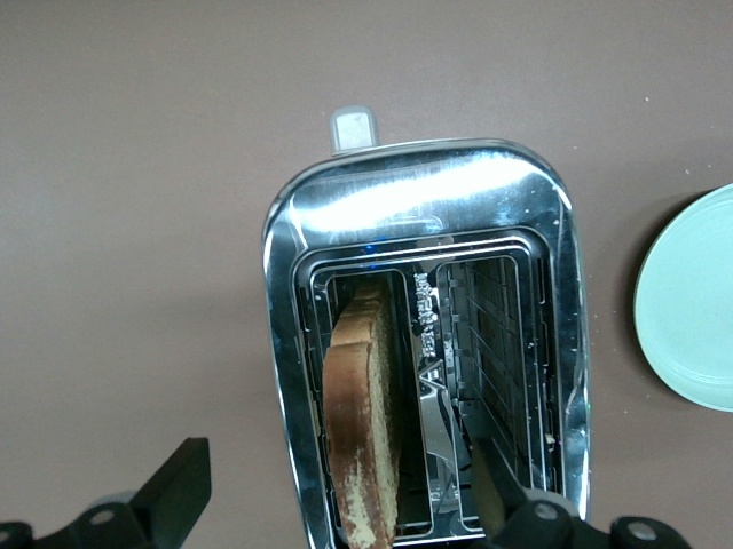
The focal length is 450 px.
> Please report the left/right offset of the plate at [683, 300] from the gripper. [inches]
11.1 in right
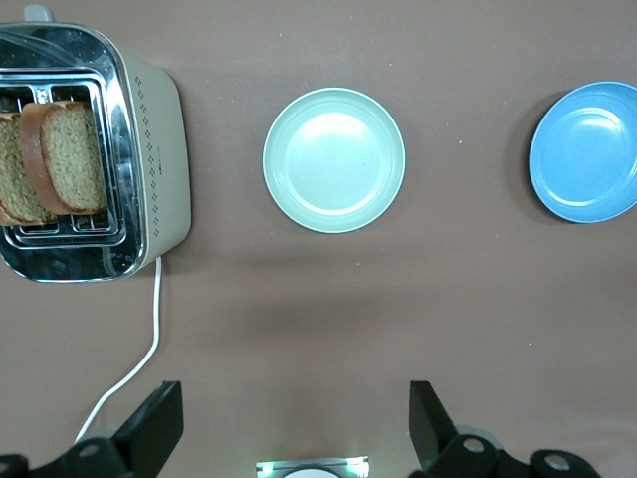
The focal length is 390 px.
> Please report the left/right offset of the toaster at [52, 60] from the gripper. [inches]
9.4 in left
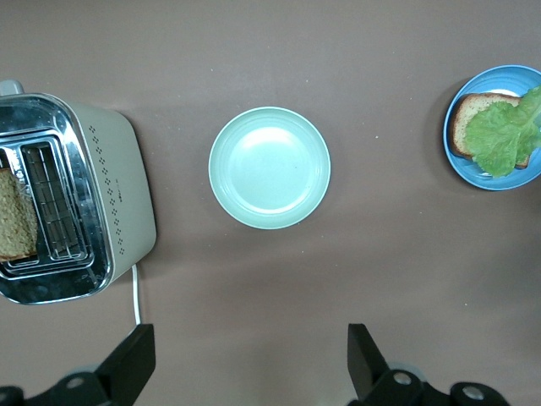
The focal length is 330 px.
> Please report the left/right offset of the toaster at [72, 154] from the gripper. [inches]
8.7 in left
